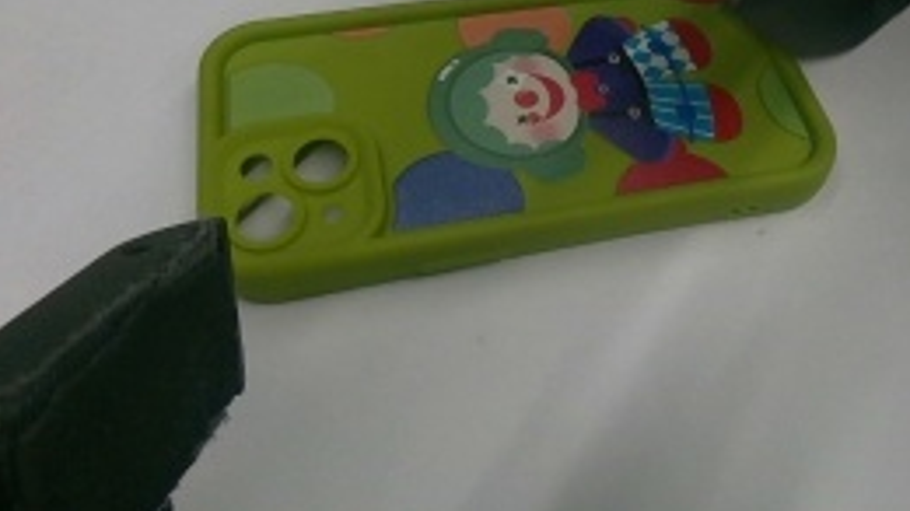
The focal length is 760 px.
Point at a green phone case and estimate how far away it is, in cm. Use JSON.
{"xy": [435, 134], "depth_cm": 18.1}
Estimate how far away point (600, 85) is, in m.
0.19
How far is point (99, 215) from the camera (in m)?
0.18
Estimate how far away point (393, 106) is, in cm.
18.5
